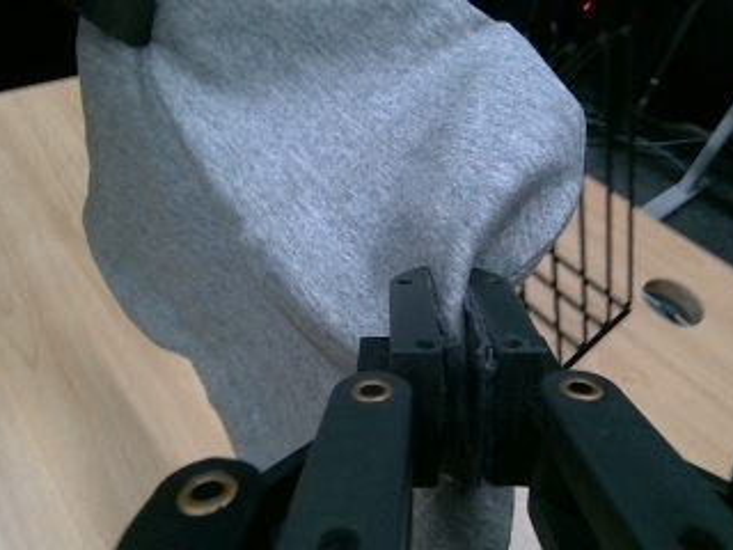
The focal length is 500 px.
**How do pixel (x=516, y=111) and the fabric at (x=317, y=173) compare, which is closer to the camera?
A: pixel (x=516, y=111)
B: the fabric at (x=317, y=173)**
A

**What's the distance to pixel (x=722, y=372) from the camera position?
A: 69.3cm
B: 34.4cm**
B

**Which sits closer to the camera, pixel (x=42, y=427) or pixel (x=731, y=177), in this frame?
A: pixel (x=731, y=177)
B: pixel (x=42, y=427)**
B

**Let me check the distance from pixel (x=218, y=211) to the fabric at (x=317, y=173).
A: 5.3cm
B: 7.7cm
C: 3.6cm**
C

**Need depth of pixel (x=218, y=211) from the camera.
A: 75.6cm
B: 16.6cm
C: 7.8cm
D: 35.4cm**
B

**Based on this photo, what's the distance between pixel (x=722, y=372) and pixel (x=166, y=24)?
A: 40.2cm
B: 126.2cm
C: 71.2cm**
A

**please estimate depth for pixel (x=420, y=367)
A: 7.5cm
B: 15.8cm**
A

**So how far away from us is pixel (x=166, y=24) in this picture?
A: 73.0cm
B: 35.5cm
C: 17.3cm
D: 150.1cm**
C

